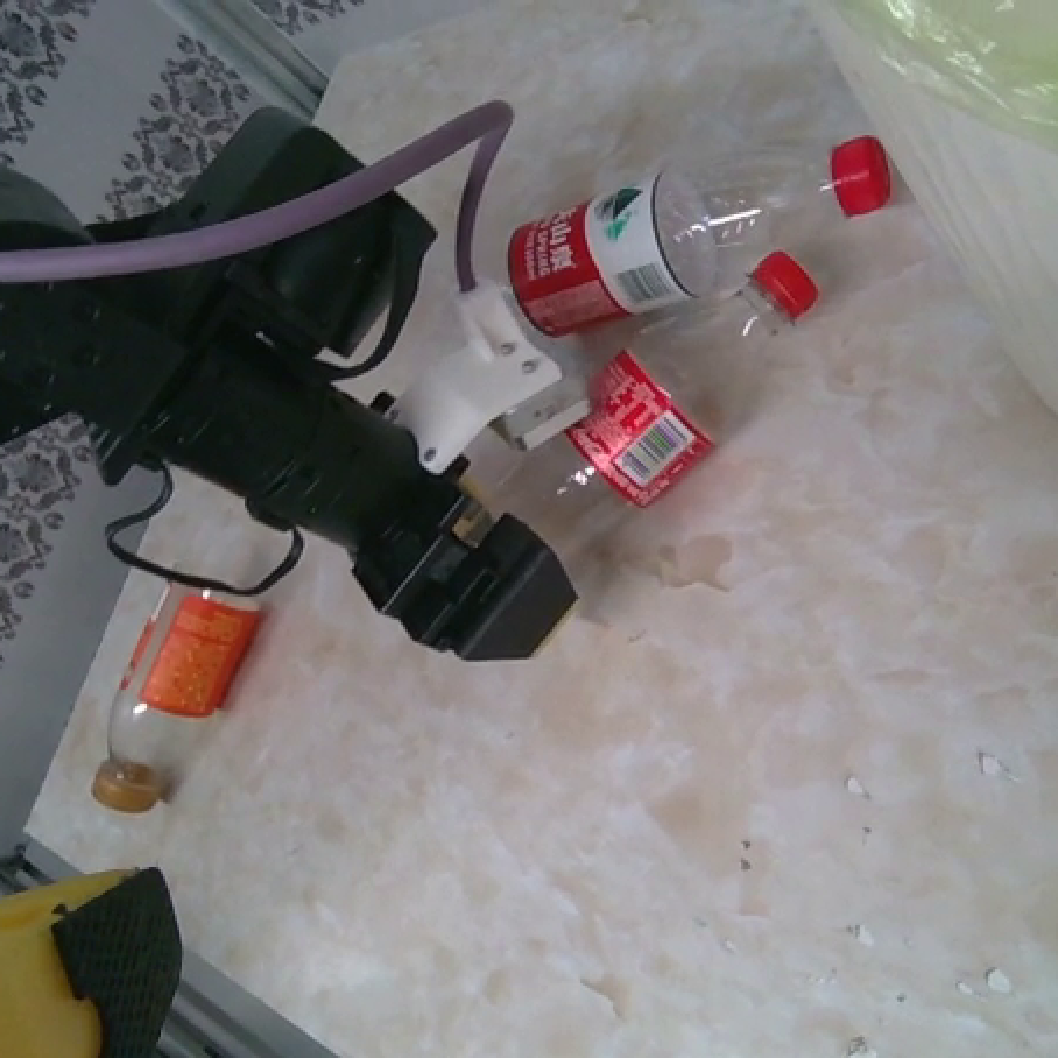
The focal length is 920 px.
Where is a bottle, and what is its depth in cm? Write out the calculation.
Location: (672, 238)
Edges: (512, 277), (889, 182)
Size in pixels = sqrt((889 - 512)**2 + (277 - 182)**2) = 389 px
Actual size ~ 18.7 cm
Distance from the camera = focal length * actual size / size in pixels = 920 * 18.7 / 389 = 44.2 cm
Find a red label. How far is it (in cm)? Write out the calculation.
Location: (635, 436)
Edges: (592, 389), (677, 479)
Size in pixels = sqrt((677 - 592)**2 + (479 - 389)**2) = 124 px
Actual size ~ 5.8 cm
Distance from the camera = focal length * actual size / size in pixels = 920 * 5.8 / 124 = 43.0 cm
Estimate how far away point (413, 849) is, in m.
0.469
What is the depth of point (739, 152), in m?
0.503
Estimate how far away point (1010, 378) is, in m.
0.375
